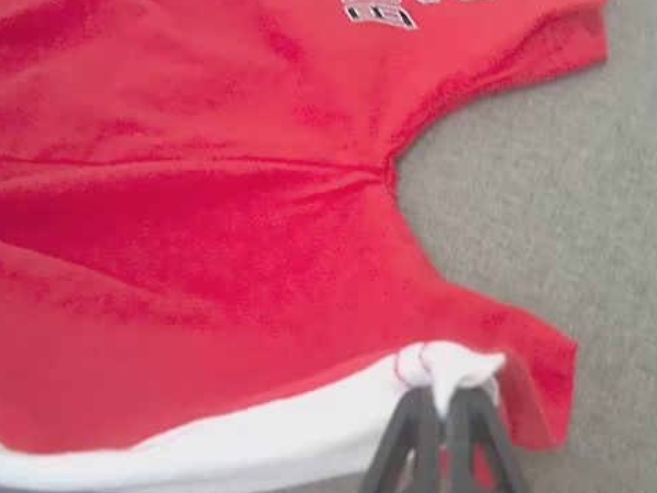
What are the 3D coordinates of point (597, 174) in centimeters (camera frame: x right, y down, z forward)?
(9.5, -2.7, 23.6)

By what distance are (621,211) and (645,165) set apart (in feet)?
0.067

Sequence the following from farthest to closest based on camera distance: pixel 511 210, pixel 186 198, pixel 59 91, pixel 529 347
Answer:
pixel 59 91 > pixel 186 198 > pixel 511 210 > pixel 529 347

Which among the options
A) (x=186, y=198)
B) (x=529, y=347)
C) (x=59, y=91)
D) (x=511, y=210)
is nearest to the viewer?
(x=529, y=347)

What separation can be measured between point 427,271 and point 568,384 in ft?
0.203

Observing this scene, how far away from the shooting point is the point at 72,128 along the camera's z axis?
297 millimetres

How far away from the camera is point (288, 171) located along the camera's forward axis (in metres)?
0.260

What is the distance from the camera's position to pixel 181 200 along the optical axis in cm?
27.0

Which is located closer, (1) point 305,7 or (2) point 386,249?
(2) point 386,249

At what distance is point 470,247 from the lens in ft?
0.773

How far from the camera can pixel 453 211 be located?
0.800 feet

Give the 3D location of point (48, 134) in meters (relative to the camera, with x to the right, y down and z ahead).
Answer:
(-0.105, -0.041, 0.298)

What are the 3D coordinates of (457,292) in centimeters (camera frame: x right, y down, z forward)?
(4.3, 1.5, 22.5)

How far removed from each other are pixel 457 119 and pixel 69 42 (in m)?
0.168

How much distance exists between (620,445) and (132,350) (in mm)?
163

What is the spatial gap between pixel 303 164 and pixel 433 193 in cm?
4.8

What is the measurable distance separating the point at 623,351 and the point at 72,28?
260 millimetres

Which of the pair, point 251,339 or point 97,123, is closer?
point 251,339

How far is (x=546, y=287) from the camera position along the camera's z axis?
22.1cm

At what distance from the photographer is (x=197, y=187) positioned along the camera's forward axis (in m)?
0.268

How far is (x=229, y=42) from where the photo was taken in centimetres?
30.3

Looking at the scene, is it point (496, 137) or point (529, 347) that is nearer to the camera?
point (529, 347)

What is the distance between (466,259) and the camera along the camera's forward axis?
234mm
